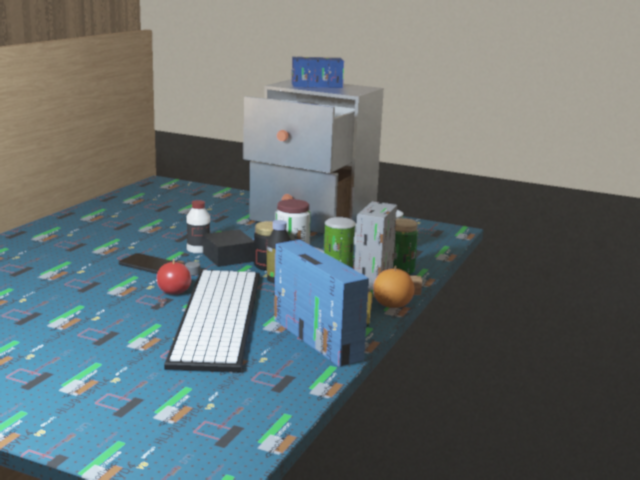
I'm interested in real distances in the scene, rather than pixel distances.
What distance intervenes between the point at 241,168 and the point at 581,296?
2898 mm

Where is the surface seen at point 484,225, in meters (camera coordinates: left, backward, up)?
(-0.996, -5.120, 0.088)

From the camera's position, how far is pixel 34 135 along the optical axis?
2.102 metres

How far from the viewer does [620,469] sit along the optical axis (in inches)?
107.32

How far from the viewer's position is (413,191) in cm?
578.2

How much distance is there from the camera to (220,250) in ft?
6.176

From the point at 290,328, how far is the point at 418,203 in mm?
4006

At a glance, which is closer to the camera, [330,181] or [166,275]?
[166,275]

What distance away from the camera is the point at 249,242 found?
1.912 metres

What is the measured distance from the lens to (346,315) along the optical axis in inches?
56.57

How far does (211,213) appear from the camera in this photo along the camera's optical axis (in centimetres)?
226.7

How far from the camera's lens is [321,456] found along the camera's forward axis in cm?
273.0

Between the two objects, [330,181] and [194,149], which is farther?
[194,149]

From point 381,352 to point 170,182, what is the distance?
3.941 feet

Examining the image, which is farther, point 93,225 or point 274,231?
point 93,225

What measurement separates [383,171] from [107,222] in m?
4.259

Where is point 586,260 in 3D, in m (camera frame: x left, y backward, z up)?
(-1.449, -4.597, -0.111)

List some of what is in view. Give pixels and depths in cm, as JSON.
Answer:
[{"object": "bottle", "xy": [197, 226], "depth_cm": 195.5}]
